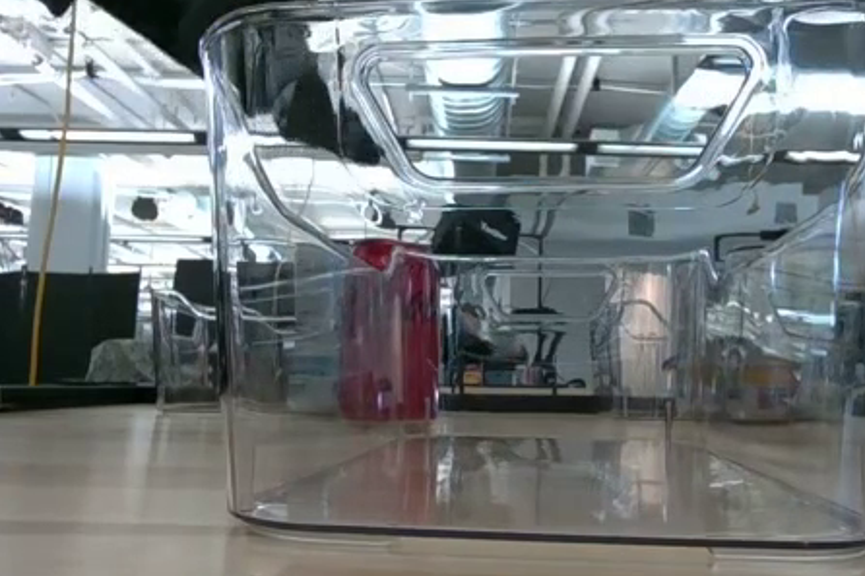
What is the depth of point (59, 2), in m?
0.377
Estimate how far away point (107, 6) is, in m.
0.367
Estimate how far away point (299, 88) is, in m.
0.353
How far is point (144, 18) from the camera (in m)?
0.357
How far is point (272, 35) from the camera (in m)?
0.329
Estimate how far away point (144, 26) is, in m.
0.358
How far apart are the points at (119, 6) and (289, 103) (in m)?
0.118
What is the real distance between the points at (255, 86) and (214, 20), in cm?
4.6
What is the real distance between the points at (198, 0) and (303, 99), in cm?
7.2
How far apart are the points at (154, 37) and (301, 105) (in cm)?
9.7
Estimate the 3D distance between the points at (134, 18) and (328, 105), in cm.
12.5
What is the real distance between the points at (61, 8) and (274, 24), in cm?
15.9
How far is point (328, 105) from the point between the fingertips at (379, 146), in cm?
4.8
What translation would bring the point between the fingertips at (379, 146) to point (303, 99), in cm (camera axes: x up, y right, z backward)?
1.4, -3.5, 4.5
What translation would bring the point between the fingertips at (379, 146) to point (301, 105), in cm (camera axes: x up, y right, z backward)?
1.1, -3.5, 4.5
